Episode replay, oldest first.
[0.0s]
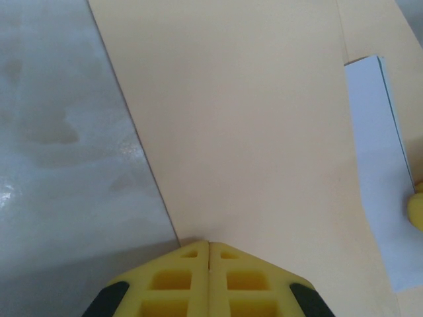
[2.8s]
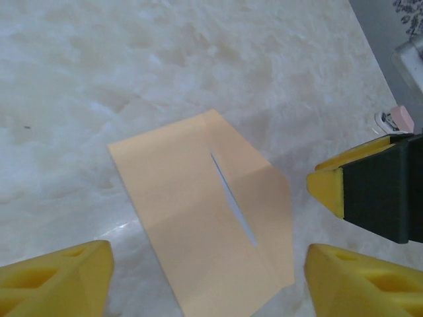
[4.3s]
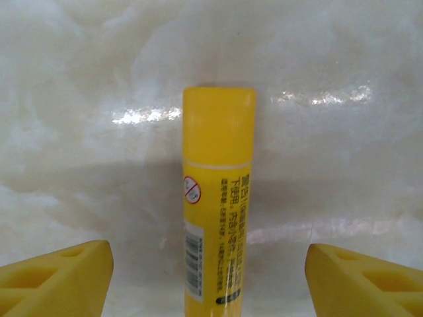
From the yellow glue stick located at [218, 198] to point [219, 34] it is 2.4 in.
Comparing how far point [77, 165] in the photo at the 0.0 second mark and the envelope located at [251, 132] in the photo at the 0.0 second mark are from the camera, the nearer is point [77, 165] in the photo at the 0.0 second mark.
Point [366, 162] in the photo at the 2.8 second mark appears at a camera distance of 6.2 in.
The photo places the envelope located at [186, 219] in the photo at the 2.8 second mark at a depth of 10.5 in.
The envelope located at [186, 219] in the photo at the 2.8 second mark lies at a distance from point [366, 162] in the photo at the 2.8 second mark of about 6.7 in.
